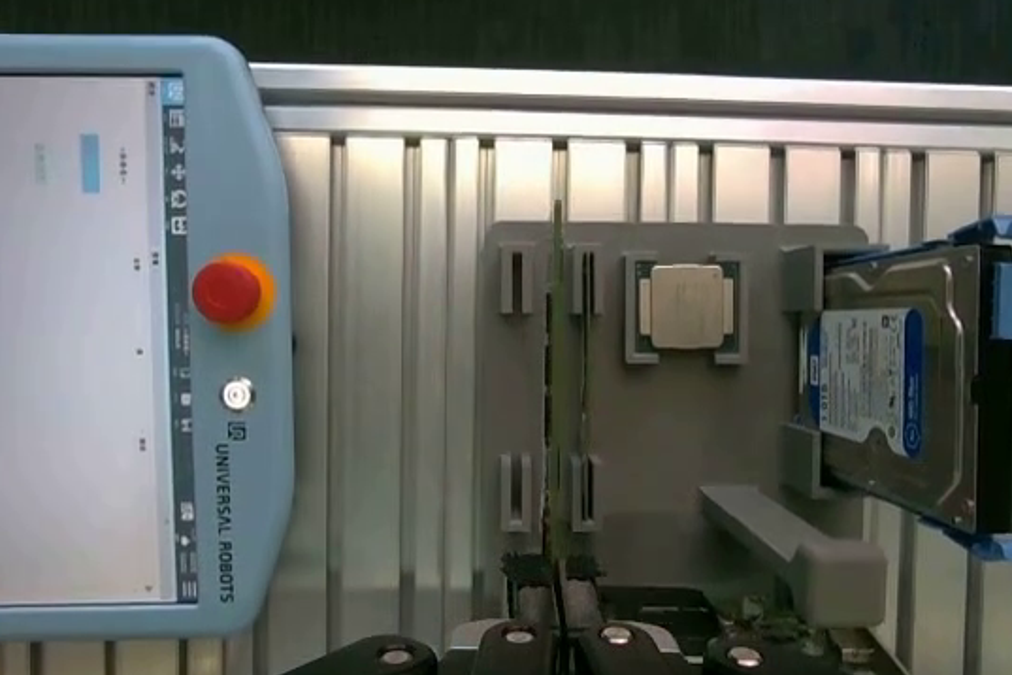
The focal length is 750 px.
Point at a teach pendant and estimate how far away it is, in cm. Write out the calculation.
Location: (91, 338)
Edges: (107, 36), (107, 640)
Size in pixels = 640 − 36 = 604 px
Actual size ≈ 29.6 cm
Distance = focal length × actual size / size in pixels = 750 × 29.6 / 604 = 36.8 cm
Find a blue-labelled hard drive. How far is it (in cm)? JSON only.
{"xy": [879, 383], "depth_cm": 31.2}
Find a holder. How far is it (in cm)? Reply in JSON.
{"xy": [675, 430], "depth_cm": 39.8}
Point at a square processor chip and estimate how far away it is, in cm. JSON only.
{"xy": [690, 302], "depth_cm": 38.4}
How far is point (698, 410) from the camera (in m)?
0.399
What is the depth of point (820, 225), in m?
0.402
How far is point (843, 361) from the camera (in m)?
0.344
